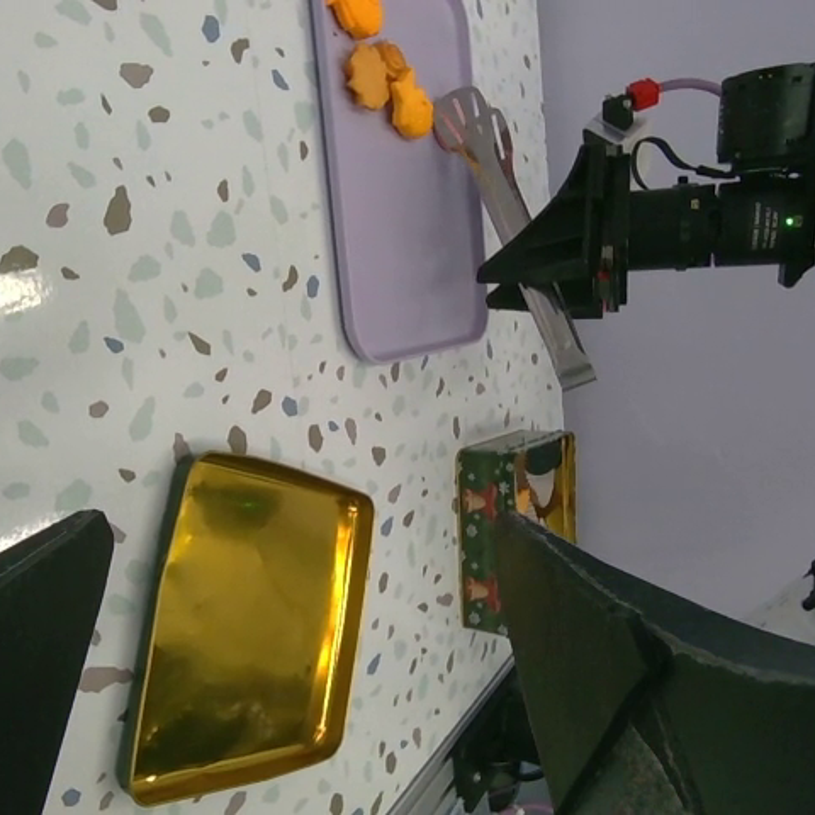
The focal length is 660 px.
With respect to the fingers, the orange cookie near (x=367, y=75) is located on the right.
To line up with the tray near (x=247, y=661), the gripper must shift left.
